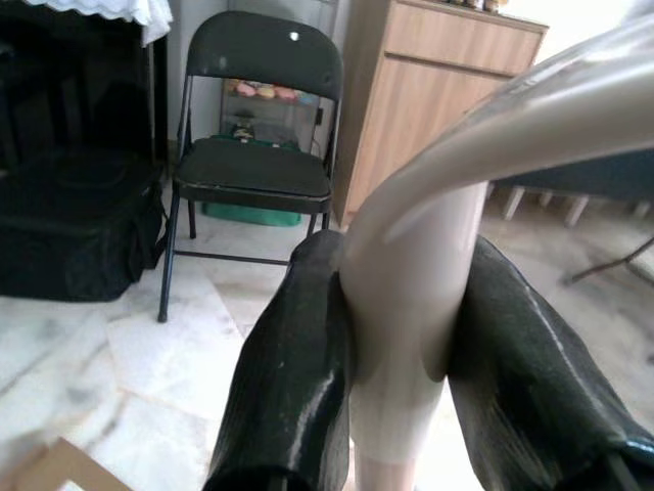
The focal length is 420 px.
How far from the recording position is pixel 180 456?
31.23 inches

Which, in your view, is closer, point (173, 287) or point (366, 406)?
point (366, 406)

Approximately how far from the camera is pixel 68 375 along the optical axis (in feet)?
2.893

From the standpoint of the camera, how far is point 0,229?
91.2 cm

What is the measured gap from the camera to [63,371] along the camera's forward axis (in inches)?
34.87

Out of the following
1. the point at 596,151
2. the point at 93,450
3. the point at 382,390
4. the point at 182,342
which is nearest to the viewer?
the point at 596,151

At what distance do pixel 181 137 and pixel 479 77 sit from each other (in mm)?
1018

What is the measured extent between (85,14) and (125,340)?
86.6 cm

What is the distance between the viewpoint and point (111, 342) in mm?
968

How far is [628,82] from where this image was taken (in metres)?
0.051

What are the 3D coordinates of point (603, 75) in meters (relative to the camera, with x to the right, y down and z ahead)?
(0.036, -0.021, 0.053)

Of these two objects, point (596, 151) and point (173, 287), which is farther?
point (173, 287)

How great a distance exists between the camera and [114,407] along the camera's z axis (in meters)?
0.847

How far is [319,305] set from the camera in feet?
0.210

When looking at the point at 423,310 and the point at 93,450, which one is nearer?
the point at 423,310

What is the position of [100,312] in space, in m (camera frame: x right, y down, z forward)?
(-0.569, 0.187, 1.035)

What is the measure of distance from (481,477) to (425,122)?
59.56 inches

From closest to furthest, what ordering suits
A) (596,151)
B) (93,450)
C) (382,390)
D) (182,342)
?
(596,151)
(382,390)
(93,450)
(182,342)

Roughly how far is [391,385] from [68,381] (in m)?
1.009

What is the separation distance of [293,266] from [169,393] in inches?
37.13

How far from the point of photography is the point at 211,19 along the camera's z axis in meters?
1.034

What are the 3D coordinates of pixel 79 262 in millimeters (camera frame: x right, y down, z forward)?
(-589, 58, 979)

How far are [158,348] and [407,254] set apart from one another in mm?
1040
